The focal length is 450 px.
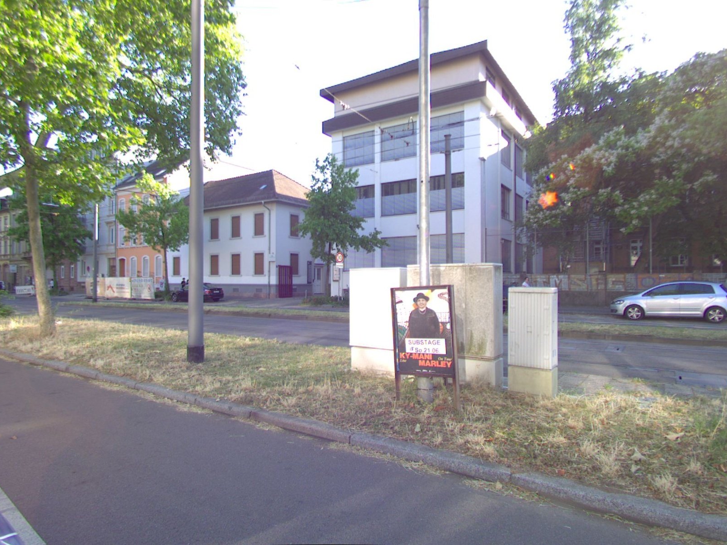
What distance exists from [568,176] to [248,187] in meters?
27.4

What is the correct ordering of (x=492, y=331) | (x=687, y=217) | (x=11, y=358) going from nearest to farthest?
1. (x=492, y=331)
2. (x=11, y=358)
3. (x=687, y=217)

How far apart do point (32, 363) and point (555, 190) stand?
2731 cm

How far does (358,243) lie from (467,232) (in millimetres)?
6742

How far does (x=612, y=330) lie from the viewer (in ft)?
41.3

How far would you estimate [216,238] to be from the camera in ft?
132

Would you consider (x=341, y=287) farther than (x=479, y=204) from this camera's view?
Yes

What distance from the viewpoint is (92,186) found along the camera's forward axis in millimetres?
8463

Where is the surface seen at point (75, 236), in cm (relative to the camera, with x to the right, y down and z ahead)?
(-3074, -370, 4630)

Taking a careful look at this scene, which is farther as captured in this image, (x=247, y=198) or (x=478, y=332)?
(x=247, y=198)

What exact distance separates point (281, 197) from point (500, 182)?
16.8 meters

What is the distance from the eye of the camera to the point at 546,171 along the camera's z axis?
24.6 m

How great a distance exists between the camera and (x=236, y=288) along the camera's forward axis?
38717mm

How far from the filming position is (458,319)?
14.4 feet

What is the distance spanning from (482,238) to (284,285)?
16.8 metres

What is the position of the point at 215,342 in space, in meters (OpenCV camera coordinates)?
(-3.12, 1.42, 9.32)

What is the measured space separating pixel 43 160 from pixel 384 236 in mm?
23298

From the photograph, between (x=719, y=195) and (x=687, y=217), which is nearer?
(x=719, y=195)

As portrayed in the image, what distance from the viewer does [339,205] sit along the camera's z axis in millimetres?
28612

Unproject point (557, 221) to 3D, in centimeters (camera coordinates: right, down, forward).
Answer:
(1008, -260, 2453)

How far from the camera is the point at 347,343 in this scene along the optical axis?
1139cm

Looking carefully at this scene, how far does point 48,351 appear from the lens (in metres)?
8.02

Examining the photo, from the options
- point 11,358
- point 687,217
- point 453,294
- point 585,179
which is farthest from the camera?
point 687,217
